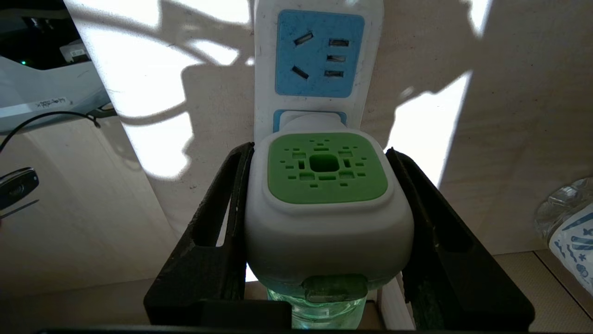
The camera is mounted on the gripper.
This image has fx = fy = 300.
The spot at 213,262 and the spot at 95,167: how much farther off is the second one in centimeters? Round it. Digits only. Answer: 108
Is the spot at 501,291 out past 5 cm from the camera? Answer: Yes.
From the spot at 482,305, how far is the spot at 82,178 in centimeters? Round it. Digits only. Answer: 143
